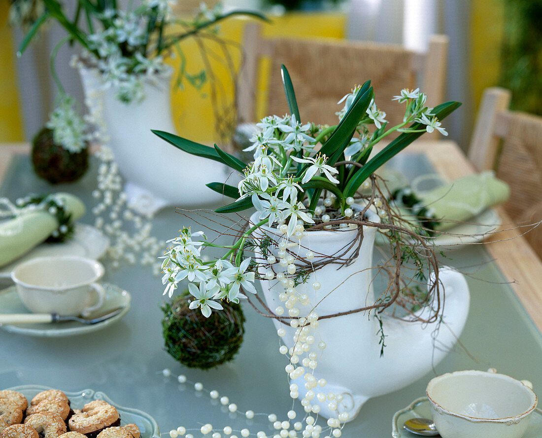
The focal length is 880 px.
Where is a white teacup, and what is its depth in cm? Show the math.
Position in the image: (60, 285)
Edge pixels: (14, 280), (102, 288)
Size in pixels = sqrt((102 - 14)^2 + (288 - 280)^2) = 88 px
Actual size: about 10.6 cm
Depth = focal length * actual size / size in pixels = 880 * 10.6 / 88 = 106.0 cm
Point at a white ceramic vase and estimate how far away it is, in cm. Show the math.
Position in the image: (359, 328)
Edge pixels: (251, 219), (426, 372)
Size in pixels = sqrt((426 - 251)^2 + (372 - 219)^2) = 232 px
Actual size: about 23.3 cm
Depth = focal length * actual size / size in pixels = 880 * 23.3 / 232 = 88.4 cm
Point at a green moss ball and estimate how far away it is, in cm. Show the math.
Position in the image: (202, 333)
Edge pixels: (162, 326), (242, 340)
Size in pixels = sqrt((242 - 162)^2 + (340 - 326)^2) = 81 px
Actual size: about 8.7 cm
Depth = focal length * actual size / size in pixels = 880 * 8.7 / 81 = 94.5 cm
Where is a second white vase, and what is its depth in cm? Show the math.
Position in the image: (149, 151)
Edge pixels: (90, 68), (195, 206)
Size in pixels = sqrt((195 - 90)^2 + (206 - 68)^2) = 173 px
Actual size: about 25.7 cm
Depth = focal length * actual size / size in pixels = 880 * 25.7 / 173 = 130.7 cm
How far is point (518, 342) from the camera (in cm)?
100.0
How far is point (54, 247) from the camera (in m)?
1.197
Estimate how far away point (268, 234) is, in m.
0.838
